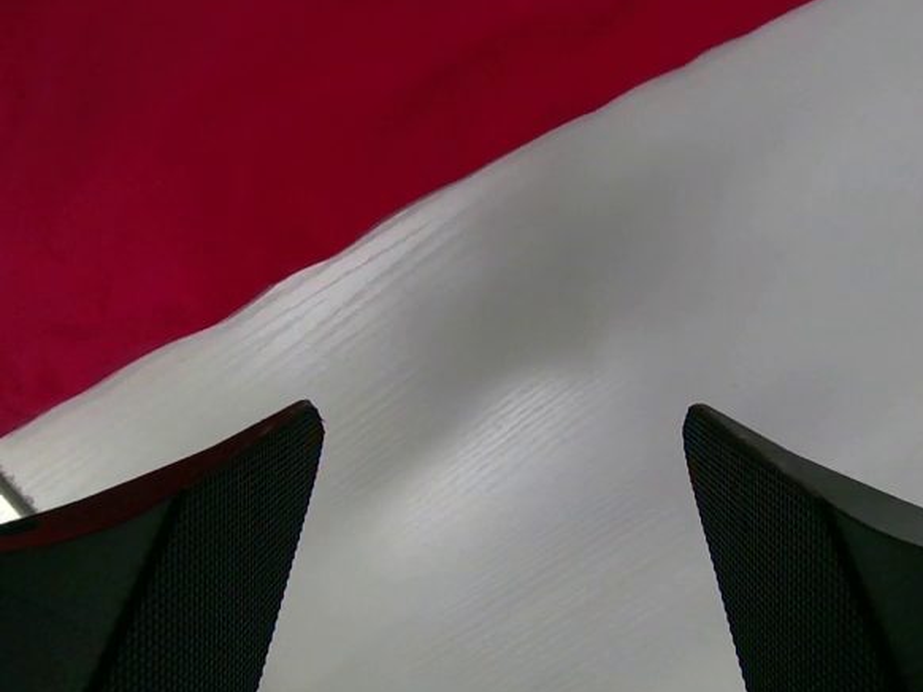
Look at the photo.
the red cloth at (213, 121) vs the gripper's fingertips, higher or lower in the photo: higher
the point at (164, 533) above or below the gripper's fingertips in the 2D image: below
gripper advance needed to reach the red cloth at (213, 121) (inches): 4.9
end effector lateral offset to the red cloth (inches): 4.2 to the left
